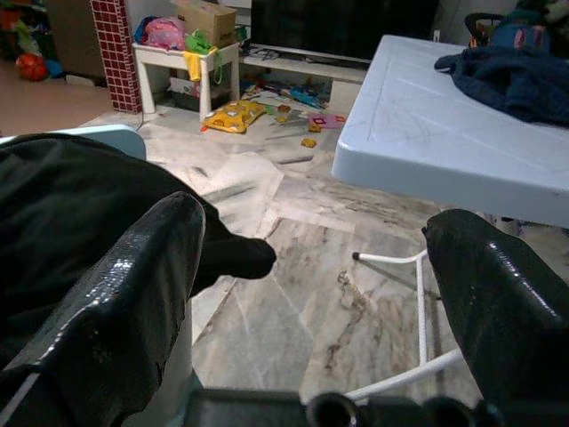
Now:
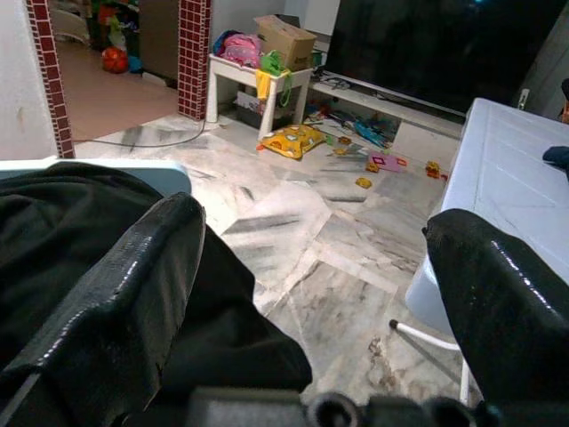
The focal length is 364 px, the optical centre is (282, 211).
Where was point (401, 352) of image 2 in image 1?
[366, 277]
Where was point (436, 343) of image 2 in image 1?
[395, 262]
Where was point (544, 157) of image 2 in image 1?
[436, 67]
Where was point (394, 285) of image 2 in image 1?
[351, 224]
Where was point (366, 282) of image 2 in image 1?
[326, 227]
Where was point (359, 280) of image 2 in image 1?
[319, 227]
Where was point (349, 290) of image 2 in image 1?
[312, 236]
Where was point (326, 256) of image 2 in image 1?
[286, 212]
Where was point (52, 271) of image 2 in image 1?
[46, 200]
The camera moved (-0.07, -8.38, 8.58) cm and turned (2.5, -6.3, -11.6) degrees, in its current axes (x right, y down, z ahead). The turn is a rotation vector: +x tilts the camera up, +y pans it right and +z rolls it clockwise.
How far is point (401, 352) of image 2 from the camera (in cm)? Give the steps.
Same point in image 1: (366, 277)
Lens distortion: small
Corrected for the turn = (366, 277) rotated by (-2.5, 6.3, 11.6) degrees = (393, 316)
Parallax in y = 316 − 352 = -36 px
Pixels from centre = 316 − 211 = 105 px
Depth = (focal length × move down − pixels from centre × move ahead) / parallax = (364 × (-8.38) − 105 × 8.58) / (-36) = (-3050.32 − 900.9) / (-36) = -3951.22 / (-36) = 109.8 cm
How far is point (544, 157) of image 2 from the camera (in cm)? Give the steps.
Same point in image 1: (436, 67)
Lens distortion: small
Corrected for the turn = (436, 67) rotated by (-2.5, 6.3, 11.6) degrees = (509, 116)
Parallax in y = 116 − 157 = -41 px
Pixels from centre = 116 − 211 = -95 px
Depth = (focal length × move down − pixels from centre × move ahead) / parallax = (364 × (-8.38) − (-95) × 8.58) / (-41) = (-3050.32 − (-815.1)) / (-41) = -2235.22 / (-41) = 54.5 cm
